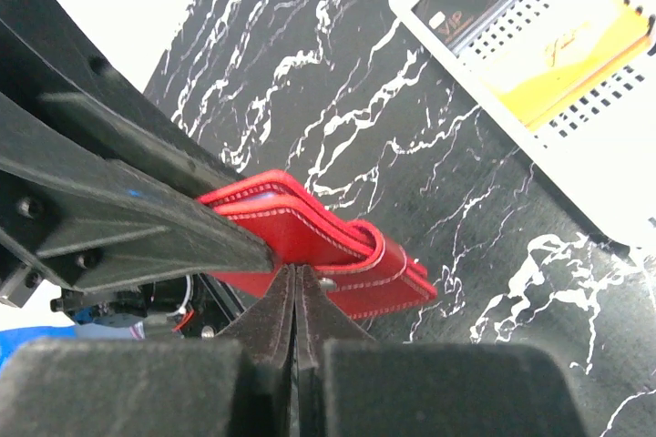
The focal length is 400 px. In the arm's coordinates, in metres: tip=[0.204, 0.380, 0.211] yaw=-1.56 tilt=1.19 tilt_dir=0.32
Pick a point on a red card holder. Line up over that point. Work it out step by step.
Red card holder: at (354, 257)
Where the gripper would land: (295, 273)
Gap right in the image ≈ 0.027 m
Gap up in the image ≈ 0.004 m
Image right, in the arm's axes = (cos(yaw), sin(yaw)) = (cos(-1.56), sin(-1.56)) = (0.011, -1.000)
Image up, in the arm's axes = (-sin(yaw), cos(yaw)) = (1.000, 0.011)
Move = gap right · image right + gap up · image up = 0.027 · (0.011, -1.000) + 0.004 · (1.000, 0.011) = (0.004, -0.027) m
Target = tip + move = (0.204, 0.380) + (0.004, -0.027) = (0.208, 0.353) m
Length of the move = √(0.004² + (-0.027)²) = 0.027 m
Already lined up (within 0.02 m)? 0.027 ≥ 0.02, so no
